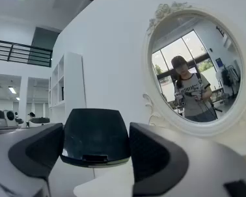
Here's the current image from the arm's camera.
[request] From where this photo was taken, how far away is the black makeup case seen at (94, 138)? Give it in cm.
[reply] It's about 10.2 centimetres away.
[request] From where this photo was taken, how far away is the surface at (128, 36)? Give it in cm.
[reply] It's about 65.2 centimetres away.
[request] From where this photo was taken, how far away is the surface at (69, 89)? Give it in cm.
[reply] It's about 95.7 centimetres away.
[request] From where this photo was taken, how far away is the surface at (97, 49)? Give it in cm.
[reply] It's about 92.0 centimetres away.
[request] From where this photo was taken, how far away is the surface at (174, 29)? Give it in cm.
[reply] It's about 45.5 centimetres away.
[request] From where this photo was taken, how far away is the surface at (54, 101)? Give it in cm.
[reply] It's about 126.7 centimetres away.
